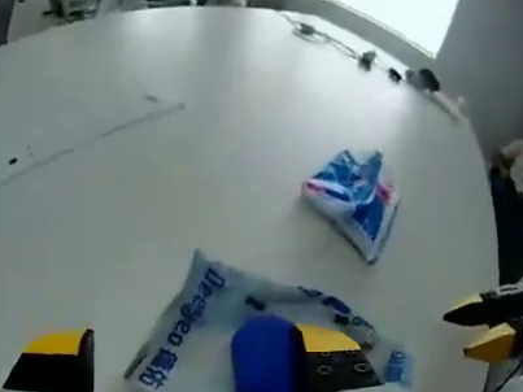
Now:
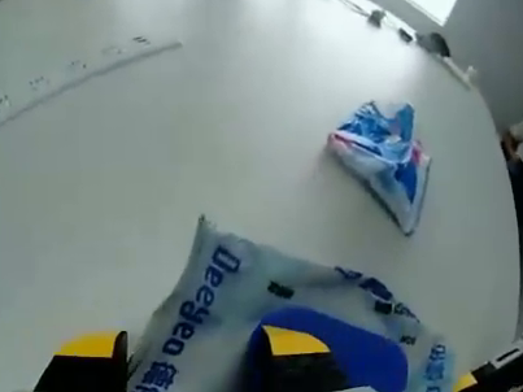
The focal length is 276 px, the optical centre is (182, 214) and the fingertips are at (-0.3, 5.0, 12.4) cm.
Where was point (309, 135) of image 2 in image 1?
[288, 183]
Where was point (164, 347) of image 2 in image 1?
[168, 338]
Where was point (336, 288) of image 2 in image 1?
[302, 304]
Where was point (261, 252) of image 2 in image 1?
[241, 275]
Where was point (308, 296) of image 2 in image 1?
[277, 309]
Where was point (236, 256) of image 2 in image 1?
[222, 276]
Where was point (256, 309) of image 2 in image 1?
[236, 317]
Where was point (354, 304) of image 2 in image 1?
[317, 316]
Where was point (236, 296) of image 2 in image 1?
[221, 306]
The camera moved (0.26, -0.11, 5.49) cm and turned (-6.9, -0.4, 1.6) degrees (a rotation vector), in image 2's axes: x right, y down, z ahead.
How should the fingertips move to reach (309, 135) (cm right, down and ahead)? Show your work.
Match in image 1: (288, 183)
Lens distortion: too large to triangulate
Depth: about 21.5 cm
Right of the camera: about 11.0 cm
Down from the camera: about -6.9 cm
Offset = (right, down, depth) - fingertips = (11.0, -6.9, 21.5) - (-0.3, 5.0, 12.4) = (11.3, -11.9, 9.1) cm
If I closed now, would that point be between the fingertips? no
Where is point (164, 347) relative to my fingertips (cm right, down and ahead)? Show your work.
Match in image 1: (168, 338)
Lens distortion: significant, but it mostly cancels in the depth
Without the rotation = (168, 338) rotated by (6.9, 0.4, -1.6) degrees = (173, 300)
Shift in y = 300 - 347 = -47 px
Pixels from centre = 300 - 214 = 86 px
Depth = (focal length * move down - pixels from centre * move ahead) / shift = (276 * (-0.11) - 86 * 5.49) / (-47) = (-30.36 - 472.14) / (-47) = -502.5 / (-47) = 10.7 cm
Right of the camera: about -0.8 cm
Down from the camera: about 5.6 cm
Offset = (right, down, depth) - fingertips = (-0.8, 5.6, 10.7) - (-0.3, 5.0, 12.4) = (-0.5, 0.6, -1.7) cm
If I closed now, would that point be between the fingertips? yes
